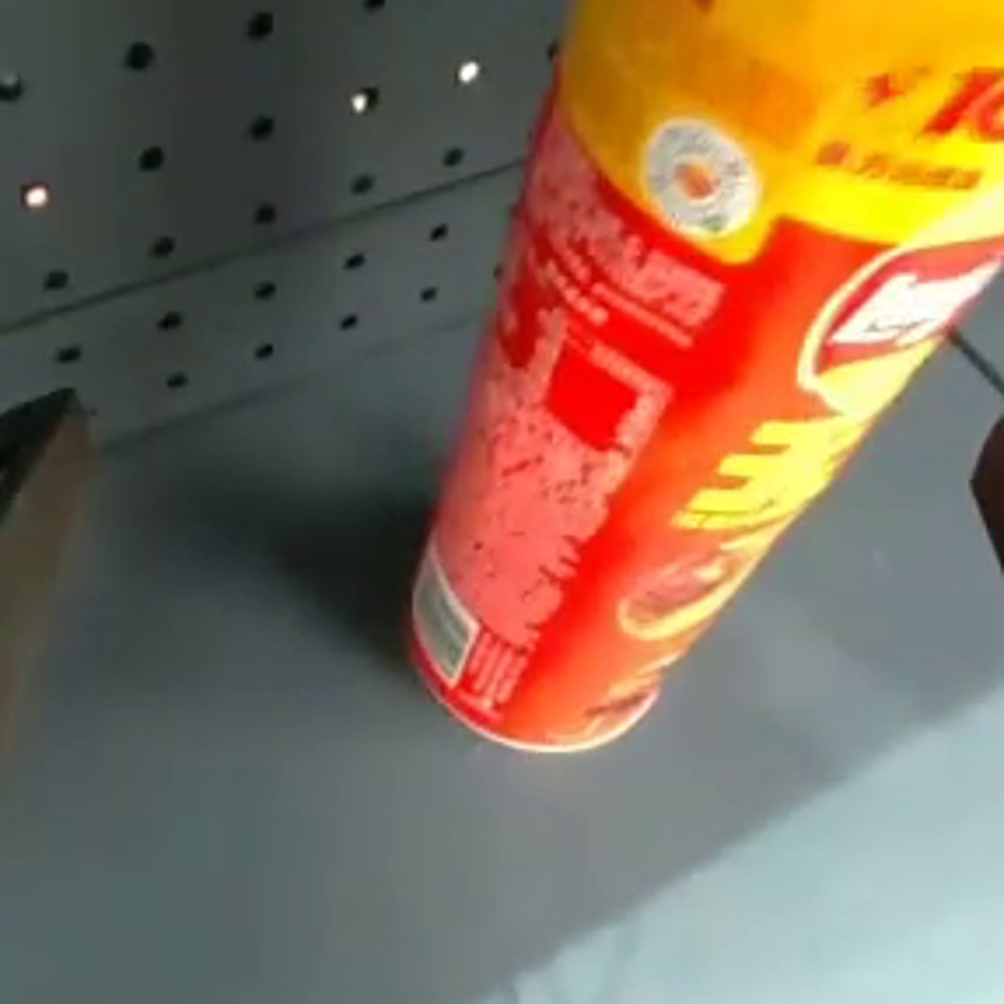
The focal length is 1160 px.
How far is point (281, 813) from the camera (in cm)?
24.2
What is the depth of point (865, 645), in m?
0.284
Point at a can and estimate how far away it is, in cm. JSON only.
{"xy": [872, 36], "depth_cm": 10.8}
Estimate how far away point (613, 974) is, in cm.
23.4
